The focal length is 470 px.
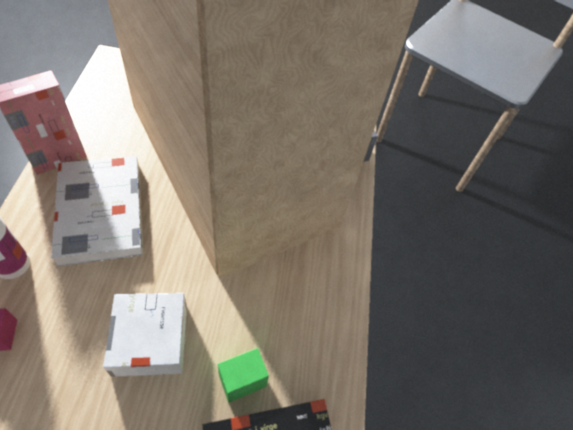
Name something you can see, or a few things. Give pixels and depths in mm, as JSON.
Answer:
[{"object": "book", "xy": [97, 211], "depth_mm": 812}, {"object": "box", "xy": [243, 374], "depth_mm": 647}]

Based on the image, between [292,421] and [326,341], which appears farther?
[326,341]

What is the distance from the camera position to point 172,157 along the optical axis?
2.528 feet

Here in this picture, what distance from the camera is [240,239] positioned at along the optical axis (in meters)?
0.721

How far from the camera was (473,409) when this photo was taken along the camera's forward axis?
1342 mm

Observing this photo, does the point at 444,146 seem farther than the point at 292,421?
Yes

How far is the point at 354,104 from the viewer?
0.590 metres

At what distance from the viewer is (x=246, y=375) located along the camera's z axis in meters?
0.646

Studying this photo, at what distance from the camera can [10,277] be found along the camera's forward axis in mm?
756

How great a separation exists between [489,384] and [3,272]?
1.302 m

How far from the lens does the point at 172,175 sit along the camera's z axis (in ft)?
2.754

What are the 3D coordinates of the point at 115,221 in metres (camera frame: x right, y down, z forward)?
(-0.291, 0.011, 0.803)

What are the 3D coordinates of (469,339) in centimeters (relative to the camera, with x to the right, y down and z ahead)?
(57.9, 39.5, 146.0)

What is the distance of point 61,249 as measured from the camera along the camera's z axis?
765 mm

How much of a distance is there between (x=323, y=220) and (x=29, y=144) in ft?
1.722

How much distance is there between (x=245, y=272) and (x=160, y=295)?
15.2 cm

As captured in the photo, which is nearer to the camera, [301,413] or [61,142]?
[301,413]

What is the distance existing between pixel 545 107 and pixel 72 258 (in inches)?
84.40
